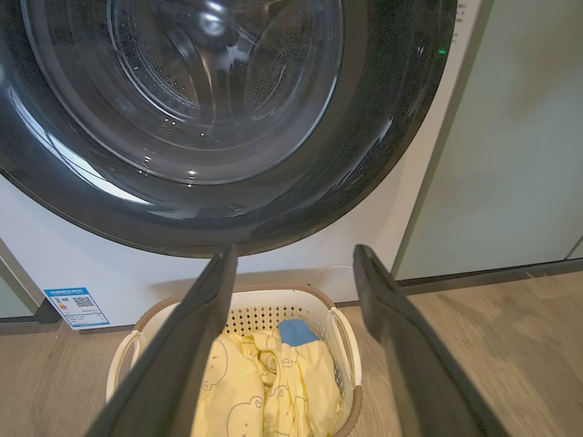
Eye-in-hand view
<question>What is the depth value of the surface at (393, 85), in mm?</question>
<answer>Approximately 295 mm.</answer>
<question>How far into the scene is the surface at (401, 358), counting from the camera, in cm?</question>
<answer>That's 6.4 cm.</answer>
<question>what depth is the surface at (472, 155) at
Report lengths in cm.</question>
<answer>About 41.3 cm from the camera.</answer>
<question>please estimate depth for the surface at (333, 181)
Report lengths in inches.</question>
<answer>Around 14.1 in.</answer>
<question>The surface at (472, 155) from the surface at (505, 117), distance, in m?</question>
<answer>Around 0.063 m, point to point.</answer>
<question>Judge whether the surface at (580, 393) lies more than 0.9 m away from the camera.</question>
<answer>No</answer>
